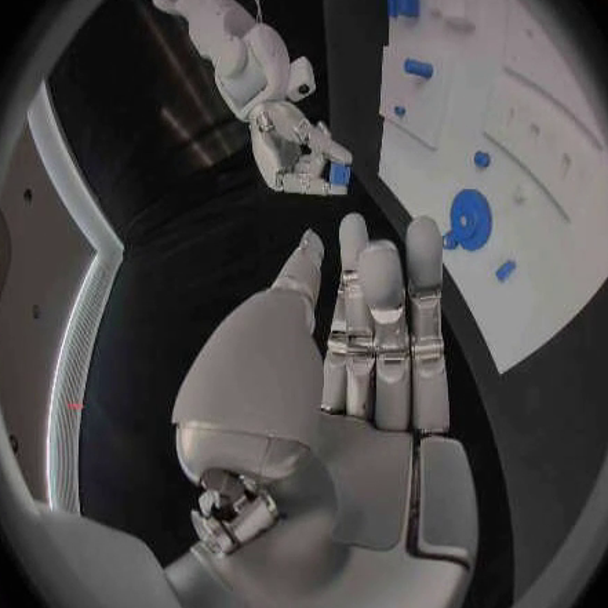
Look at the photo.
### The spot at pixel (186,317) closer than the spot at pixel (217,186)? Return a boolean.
true

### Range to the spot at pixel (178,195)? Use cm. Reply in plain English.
As far as I can tell, the spot at pixel (178,195) is 120.2 cm from the camera.

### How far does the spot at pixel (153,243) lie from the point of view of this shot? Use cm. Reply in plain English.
The spot at pixel (153,243) is at a depth of 122.5 cm.

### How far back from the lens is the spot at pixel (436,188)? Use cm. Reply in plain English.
The distance from the camera to the spot at pixel (436,188) is 20.6 cm.

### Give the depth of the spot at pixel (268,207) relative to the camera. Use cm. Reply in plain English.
The camera's distance to the spot at pixel (268,207) comes out to 106.4 cm.

